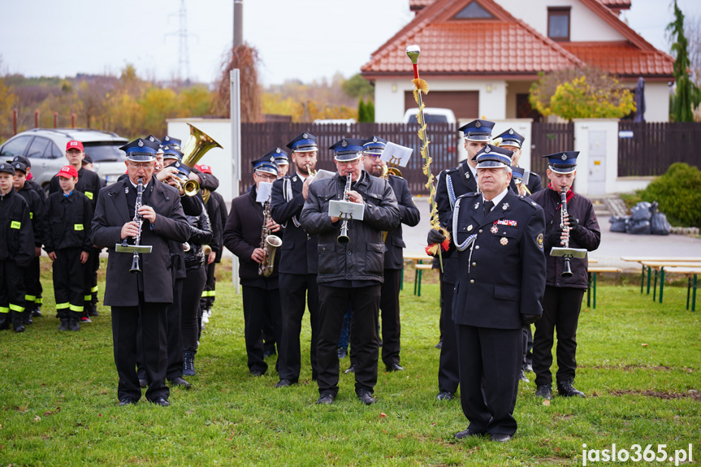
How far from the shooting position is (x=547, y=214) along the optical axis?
672 cm

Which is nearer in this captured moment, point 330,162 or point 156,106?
point 330,162

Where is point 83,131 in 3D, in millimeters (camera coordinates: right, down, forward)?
(-6916, -2649, 19344)

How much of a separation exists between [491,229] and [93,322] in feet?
22.5

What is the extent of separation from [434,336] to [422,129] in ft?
12.7

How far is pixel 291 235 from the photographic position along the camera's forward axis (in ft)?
23.8

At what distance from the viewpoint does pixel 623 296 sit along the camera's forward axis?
12484 mm

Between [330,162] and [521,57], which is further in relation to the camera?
[521,57]

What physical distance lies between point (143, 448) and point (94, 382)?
2166 mm

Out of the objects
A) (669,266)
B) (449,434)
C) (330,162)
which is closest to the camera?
(449,434)

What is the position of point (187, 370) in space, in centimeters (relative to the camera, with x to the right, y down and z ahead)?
(-169, 142, 776)

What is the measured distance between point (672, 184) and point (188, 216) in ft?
53.7

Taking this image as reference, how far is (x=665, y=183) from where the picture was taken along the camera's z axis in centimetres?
2031

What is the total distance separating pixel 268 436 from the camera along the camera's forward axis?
575cm

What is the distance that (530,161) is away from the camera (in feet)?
76.1

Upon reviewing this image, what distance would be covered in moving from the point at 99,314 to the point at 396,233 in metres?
5.21

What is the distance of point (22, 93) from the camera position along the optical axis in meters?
44.6

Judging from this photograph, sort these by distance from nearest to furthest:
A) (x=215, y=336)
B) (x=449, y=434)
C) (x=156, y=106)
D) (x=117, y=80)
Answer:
(x=449, y=434), (x=215, y=336), (x=156, y=106), (x=117, y=80)

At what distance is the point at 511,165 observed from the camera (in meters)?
6.29

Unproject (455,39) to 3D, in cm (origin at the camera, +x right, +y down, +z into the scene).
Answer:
(418, -774, 2980)

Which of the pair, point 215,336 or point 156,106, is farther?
point 156,106

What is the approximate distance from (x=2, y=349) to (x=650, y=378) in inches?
282

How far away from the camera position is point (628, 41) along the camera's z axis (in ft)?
103
